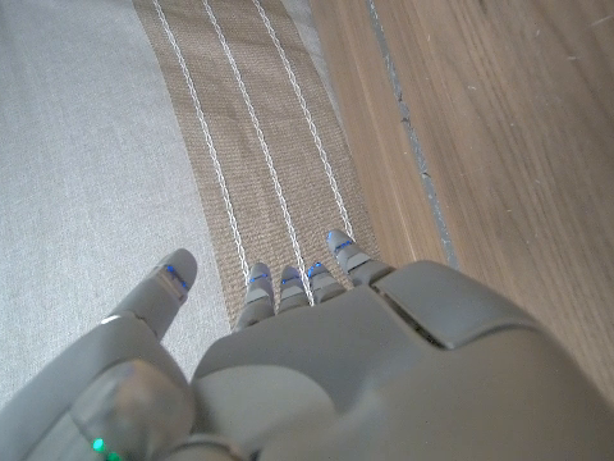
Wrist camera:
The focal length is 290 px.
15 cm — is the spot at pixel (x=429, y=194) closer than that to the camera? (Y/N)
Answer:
N
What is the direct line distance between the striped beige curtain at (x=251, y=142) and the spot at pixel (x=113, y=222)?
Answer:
The real-world distance between the striped beige curtain at (x=251, y=142) and the spot at pixel (x=113, y=222) is approximately 32 cm.
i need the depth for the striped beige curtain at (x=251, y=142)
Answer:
The scene depth at the striped beige curtain at (x=251, y=142) is 59 cm.
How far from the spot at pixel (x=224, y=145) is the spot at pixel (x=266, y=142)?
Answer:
The distance separating the spot at pixel (x=266, y=142) and the spot at pixel (x=224, y=145) is roughly 9 cm.
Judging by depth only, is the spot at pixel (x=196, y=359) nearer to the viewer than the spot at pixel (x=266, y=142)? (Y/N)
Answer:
Y
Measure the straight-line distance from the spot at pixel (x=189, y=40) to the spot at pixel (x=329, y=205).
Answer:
The spot at pixel (x=189, y=40) and the spot at pixel (x=329, y=205) sit about 48 cm from each other.
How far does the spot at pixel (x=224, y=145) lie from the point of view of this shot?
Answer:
The estimated depth of the spot at pixel (x=224, y=145) from the camera is 59 cm.
